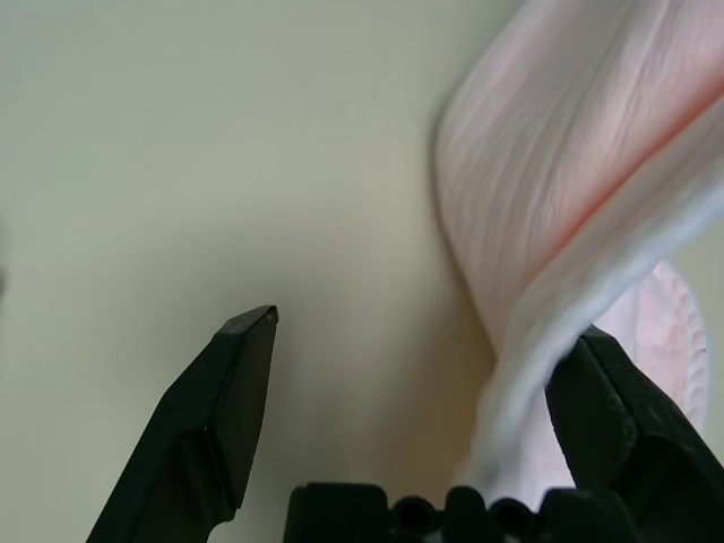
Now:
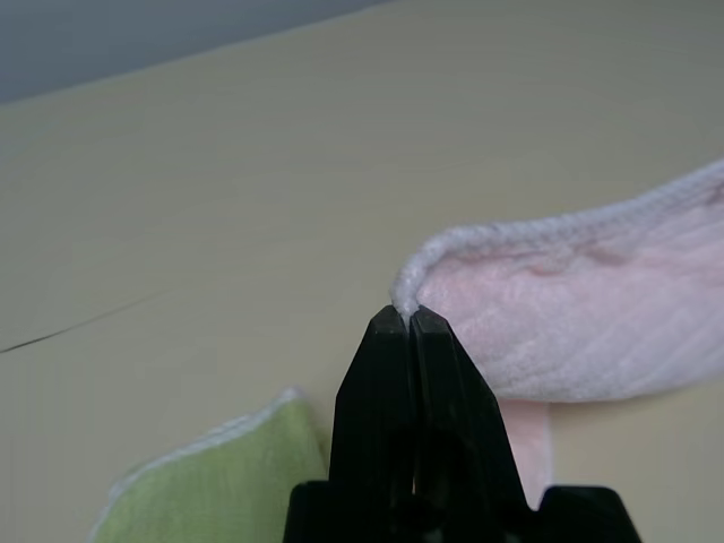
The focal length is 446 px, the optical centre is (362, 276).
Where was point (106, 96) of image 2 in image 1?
out of view
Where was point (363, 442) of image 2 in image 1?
on the gripper
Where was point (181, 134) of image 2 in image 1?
out of view
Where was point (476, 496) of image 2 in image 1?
on the gripper
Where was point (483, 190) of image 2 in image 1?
out of view
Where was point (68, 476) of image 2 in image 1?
out of view
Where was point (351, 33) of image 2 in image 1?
out of view
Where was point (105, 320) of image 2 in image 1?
out of view
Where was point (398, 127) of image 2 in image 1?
out of view
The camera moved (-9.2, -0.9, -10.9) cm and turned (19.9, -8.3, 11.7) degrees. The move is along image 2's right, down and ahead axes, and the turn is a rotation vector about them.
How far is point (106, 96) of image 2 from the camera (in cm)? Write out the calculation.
Match in image 1: out of view, so can't triangulate
Estimated depth ≈ 72.1 cm
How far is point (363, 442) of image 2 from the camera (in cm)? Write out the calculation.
Match in image 1: it moves with the camera, so can't triangulate
Estimated depth ≈ 7.4 cm
